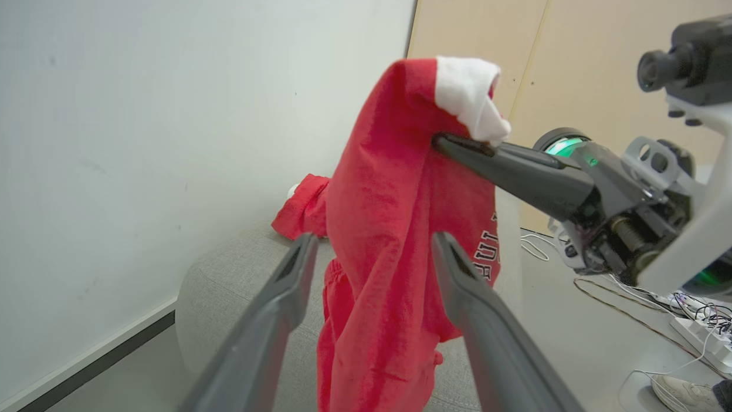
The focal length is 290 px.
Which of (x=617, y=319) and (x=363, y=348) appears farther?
(x=617, y=319)

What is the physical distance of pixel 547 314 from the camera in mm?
1004

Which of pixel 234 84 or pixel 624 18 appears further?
pixel 624 18

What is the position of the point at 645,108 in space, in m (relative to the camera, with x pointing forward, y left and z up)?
(1.237, -1.251, 0.440)

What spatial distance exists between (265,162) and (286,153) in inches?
3.66

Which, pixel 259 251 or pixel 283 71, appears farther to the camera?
pixel 283 71

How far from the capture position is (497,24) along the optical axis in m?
1.361

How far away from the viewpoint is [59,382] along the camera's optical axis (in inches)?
19.06

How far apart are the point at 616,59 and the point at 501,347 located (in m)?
1.719

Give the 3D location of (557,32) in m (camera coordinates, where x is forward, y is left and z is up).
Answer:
(1.283, -0.865, 0.786)

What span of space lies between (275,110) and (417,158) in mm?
797

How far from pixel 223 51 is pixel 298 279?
72.0 cm

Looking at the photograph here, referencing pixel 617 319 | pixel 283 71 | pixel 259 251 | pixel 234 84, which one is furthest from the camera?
pixel 617 319

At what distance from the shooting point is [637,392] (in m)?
0.726

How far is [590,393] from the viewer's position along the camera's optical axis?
723 mm

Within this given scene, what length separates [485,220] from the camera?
14.5 cm

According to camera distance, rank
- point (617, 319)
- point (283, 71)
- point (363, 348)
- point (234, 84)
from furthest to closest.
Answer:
point (617, 319) > point (283, 71) > point (234, 84) > point (363, 348)

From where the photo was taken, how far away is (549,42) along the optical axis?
1.310m

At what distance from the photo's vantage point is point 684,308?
3.478ft

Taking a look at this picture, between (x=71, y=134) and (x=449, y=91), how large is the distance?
597 mm

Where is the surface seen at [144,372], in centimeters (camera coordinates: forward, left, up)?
(58.4, 47.9, -36.1)

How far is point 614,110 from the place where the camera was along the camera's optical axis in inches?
50.84

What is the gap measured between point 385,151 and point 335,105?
1.045 meters
